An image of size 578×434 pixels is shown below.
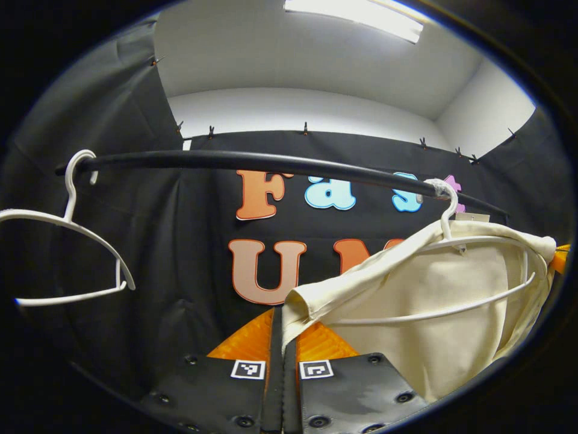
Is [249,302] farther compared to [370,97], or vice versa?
[370,97]

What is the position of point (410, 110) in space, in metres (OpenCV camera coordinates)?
(1.541, -1.519, 1.698)

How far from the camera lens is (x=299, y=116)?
1.412m

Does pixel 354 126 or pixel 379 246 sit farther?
pixel 354 126

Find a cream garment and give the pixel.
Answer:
(441, 307)

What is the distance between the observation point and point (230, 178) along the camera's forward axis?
89.9cm

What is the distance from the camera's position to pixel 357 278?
14.0 cm

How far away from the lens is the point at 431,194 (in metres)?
0.205

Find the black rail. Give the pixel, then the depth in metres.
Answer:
(260, 161), 0.163 metres

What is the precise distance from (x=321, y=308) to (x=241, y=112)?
5.546 ft

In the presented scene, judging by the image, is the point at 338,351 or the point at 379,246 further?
the point at 379,246

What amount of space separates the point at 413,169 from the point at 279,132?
820 millimetres

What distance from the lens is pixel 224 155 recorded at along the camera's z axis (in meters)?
0.157

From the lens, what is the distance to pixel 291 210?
0.829 m

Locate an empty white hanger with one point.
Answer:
(73,242)

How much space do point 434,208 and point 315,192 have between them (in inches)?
24.65

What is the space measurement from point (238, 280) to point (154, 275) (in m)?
0.359

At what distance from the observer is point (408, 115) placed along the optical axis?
1613 millimetres

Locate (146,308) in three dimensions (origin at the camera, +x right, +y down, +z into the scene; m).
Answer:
(-0.519, 0.376, 0.480)

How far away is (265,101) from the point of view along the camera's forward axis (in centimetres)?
146.4
